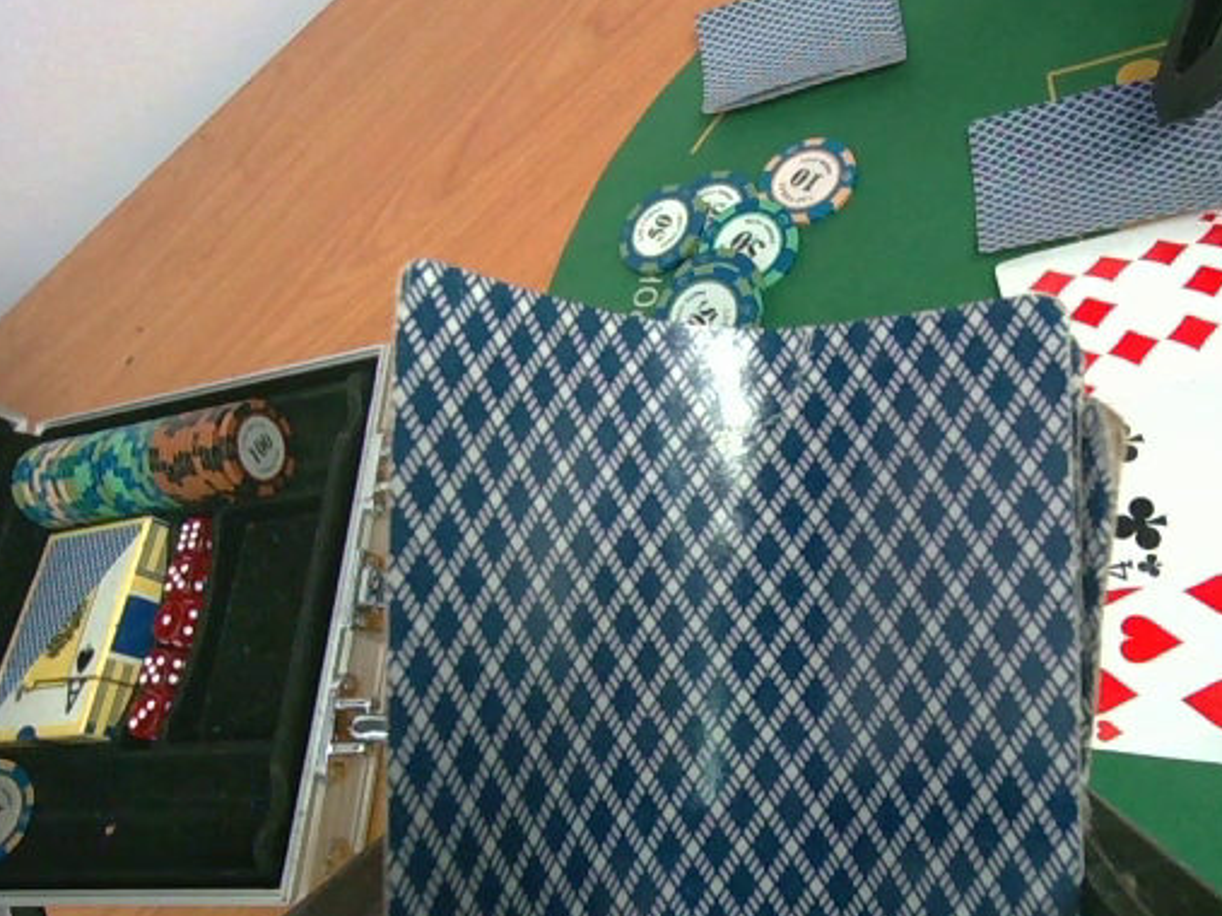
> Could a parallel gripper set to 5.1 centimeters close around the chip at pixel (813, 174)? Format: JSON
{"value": true}
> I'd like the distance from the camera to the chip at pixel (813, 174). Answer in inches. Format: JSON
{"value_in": 14.4}
